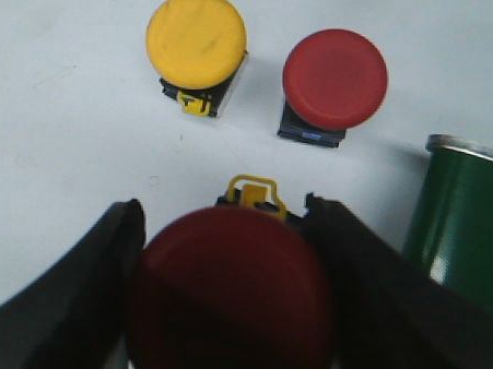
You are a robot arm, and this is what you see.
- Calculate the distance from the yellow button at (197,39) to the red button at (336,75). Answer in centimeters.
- ~5.3 cm.
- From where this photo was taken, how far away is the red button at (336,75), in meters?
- ~0.199 m.
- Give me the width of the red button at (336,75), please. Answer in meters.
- ~0.038 m.
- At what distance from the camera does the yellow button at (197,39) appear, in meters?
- ~0.203 m.
